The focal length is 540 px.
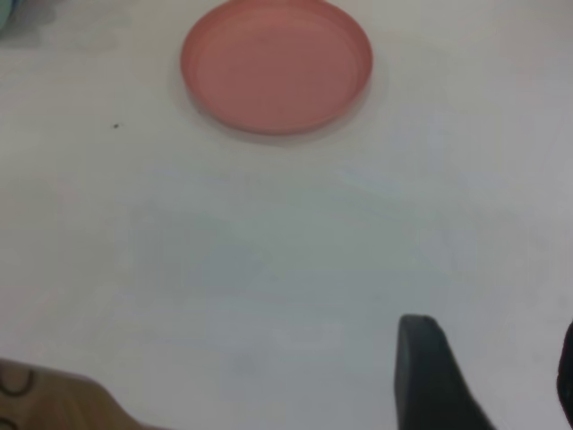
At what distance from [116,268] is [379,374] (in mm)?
237

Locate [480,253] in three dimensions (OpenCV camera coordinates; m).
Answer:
(0.173, 0.030, 0.478)

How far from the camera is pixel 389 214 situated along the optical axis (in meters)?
0.499

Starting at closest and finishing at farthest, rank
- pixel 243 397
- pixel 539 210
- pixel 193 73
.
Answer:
1. pixel 243 397
2. pixel 539 210
3. pixel 193 73

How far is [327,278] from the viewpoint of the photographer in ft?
1.533

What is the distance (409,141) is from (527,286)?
174 mm

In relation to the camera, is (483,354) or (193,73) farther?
(193,73)

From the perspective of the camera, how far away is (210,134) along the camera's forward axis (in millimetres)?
548

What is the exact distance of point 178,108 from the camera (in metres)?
0.565

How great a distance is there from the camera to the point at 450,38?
2.013ft

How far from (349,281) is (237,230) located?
0.362 ft

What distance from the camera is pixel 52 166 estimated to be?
0.530m

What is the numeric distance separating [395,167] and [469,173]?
0.070 metres

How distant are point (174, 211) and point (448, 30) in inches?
14.68

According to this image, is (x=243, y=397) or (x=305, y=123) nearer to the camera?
(x=243, y=397)

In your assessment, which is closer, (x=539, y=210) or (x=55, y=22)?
(x=539, y=210)

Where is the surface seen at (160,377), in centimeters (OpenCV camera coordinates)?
(-9.4, 12.3, 42.7)

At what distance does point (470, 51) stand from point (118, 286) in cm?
44.4

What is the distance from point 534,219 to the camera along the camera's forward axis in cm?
49.5

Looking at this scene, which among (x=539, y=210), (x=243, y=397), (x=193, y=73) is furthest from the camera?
(x=193, y=73)

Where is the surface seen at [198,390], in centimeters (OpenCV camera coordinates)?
(-6.4, 13.1, 42.1)

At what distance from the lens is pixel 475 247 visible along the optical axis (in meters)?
0.481

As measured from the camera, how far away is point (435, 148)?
537 mm
